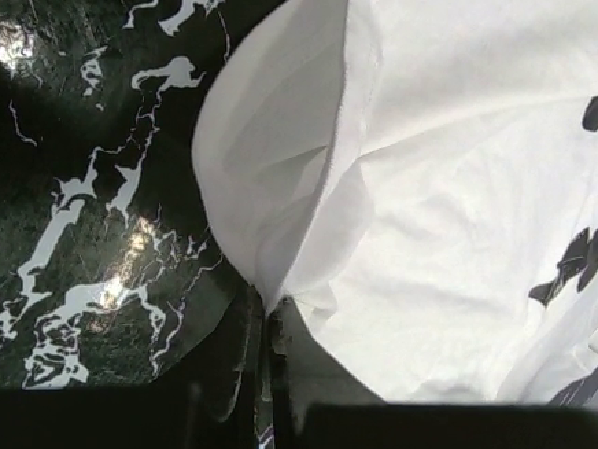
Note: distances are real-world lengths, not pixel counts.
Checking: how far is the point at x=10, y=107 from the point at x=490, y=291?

28.7 cm.

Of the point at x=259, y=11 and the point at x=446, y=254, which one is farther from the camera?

The point at x=446, y=254.

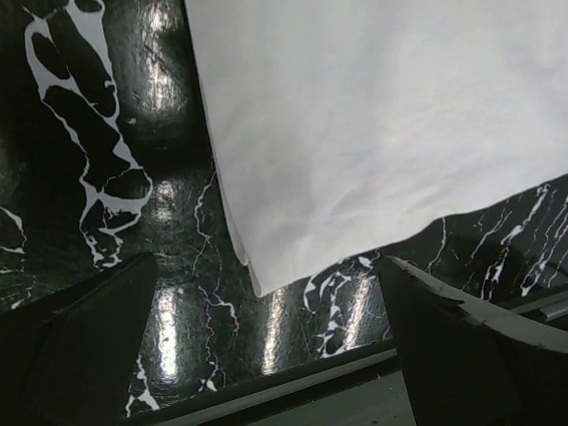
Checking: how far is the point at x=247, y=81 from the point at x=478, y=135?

14.6 cm.

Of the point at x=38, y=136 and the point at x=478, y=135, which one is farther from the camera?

The point at x=478, y=135.

